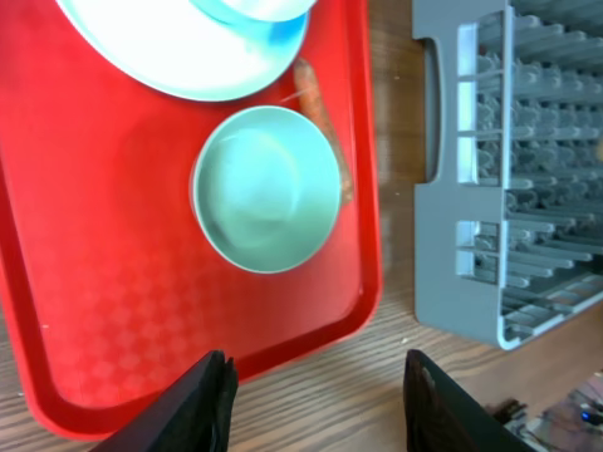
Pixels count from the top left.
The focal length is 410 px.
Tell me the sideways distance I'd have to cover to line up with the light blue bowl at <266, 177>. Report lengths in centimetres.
4.4 centimetres left
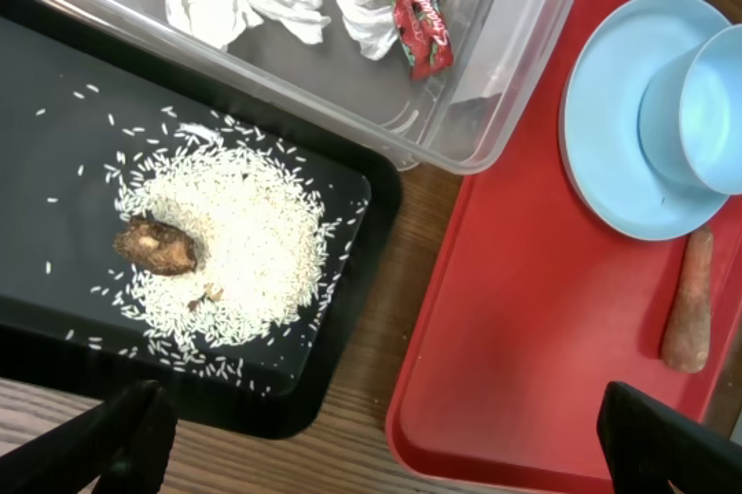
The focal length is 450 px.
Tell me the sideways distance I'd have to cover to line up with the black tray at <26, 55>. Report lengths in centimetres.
19.8 centimetres left
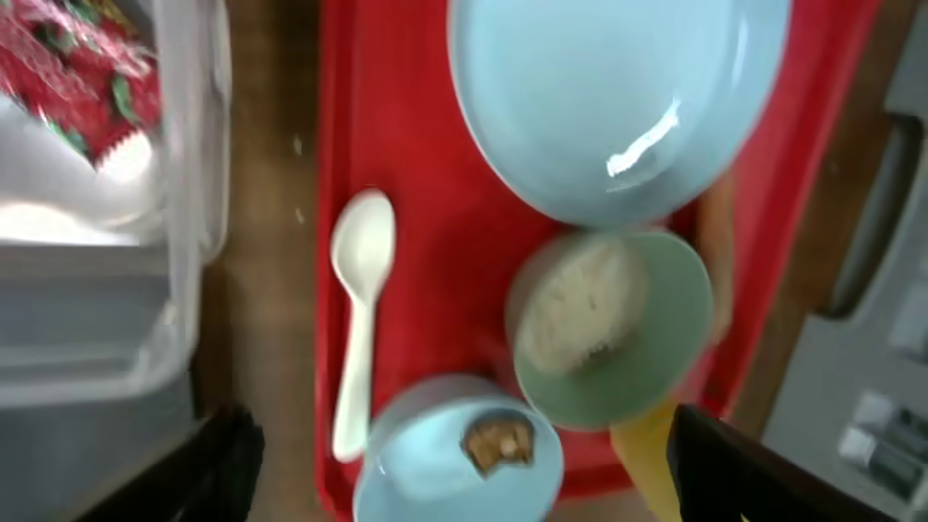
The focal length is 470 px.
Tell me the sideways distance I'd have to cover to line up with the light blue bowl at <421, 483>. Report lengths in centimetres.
2.7 centimetres left
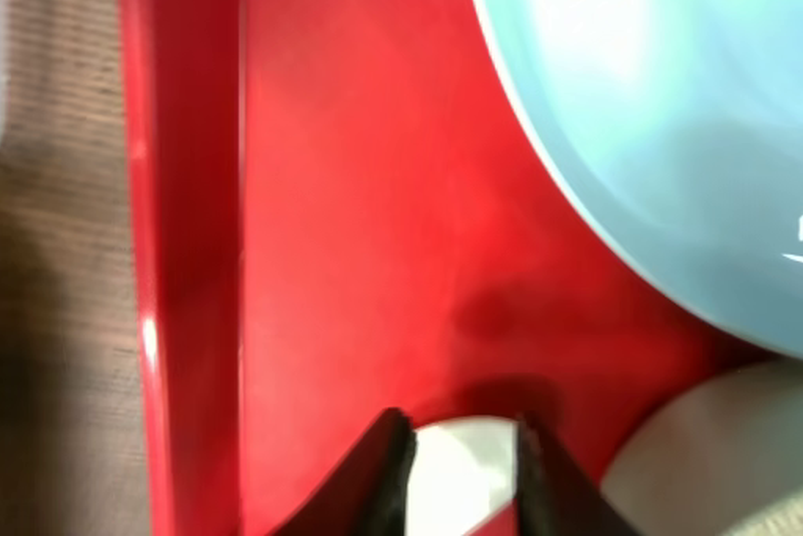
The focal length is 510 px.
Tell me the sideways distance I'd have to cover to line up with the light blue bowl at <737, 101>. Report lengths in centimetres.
5.6 centimetres right
